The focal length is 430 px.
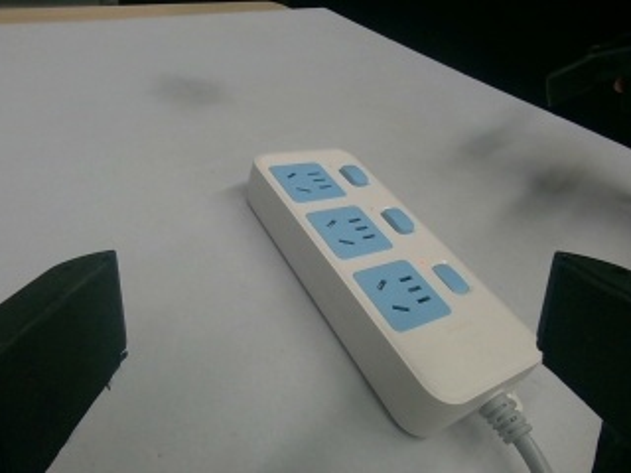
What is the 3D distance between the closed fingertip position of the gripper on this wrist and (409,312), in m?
0.08

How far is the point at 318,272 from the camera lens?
0.20 m

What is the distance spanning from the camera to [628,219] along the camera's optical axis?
1.247 feet

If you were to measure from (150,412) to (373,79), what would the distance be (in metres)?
0.42

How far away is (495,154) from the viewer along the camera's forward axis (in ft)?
1.35

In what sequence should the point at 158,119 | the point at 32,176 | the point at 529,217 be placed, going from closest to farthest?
the point at 32,176, the point at 158,119, the point at 529,217

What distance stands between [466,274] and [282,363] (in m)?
0.10

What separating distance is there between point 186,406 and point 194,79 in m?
0.29

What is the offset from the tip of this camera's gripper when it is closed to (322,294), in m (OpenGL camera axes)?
(0.000, -0.020, -0.089)

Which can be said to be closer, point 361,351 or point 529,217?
point 361,351

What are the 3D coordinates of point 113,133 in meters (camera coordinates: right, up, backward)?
(-0.135, 0.069, -0.277)

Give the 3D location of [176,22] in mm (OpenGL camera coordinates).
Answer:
(-151, 232, -453)

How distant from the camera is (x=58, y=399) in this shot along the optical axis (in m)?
0.06

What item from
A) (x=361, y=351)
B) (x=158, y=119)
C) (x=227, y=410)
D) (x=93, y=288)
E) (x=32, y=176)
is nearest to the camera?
(x=93, y=288)

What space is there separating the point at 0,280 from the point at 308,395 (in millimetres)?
141

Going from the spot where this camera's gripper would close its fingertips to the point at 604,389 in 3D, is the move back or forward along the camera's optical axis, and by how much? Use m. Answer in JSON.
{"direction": "back", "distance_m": 0.040}

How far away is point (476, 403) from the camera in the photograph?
0.542ft

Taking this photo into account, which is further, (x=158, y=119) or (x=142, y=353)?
(x=158, y=119)

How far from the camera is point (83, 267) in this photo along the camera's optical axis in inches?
2.94

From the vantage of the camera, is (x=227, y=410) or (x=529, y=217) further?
(x=529, y=217)

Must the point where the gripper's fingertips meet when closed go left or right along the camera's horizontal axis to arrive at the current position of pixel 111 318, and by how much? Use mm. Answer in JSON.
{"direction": "left", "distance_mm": 42}

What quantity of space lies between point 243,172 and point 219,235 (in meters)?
0.07

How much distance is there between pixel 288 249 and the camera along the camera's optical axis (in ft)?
0.73

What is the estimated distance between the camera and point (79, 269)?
74mm

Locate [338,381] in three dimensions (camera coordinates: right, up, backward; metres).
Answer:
(0.009, -0.062, -0.185)

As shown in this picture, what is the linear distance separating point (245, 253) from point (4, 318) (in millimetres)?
168

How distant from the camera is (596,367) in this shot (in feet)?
0.25
